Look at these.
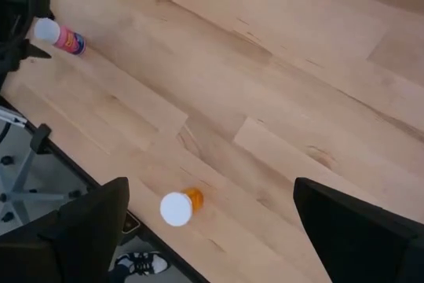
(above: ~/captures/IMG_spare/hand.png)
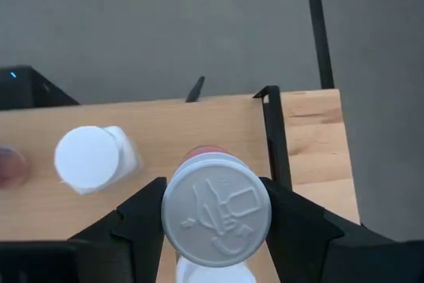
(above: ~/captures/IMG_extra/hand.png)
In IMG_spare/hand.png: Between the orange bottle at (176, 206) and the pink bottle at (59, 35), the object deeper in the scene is the pink bottle.
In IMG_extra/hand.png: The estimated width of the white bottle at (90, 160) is 4.9 centimetres.
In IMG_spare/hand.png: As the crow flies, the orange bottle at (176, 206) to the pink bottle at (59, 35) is 34.0 centimetres.
